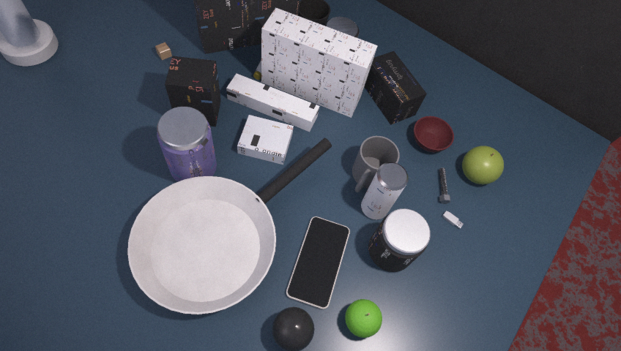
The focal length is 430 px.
The bowl at (433, 134) sits 914 mm from the camera.
The estimated distance from the box at (272, 102) to the bowl at (433, 134) is 348 mm.
The box at (272, 102) appears at a camera distance of 866 mm.
Measured from the camera, the plug at (452, 219) is 815 mm away.
The estimated depth of the bolt at (444, 189) from the camera is 840 mm.
The z-distance from the camera to the spot at (296, 322) is 641 mm.
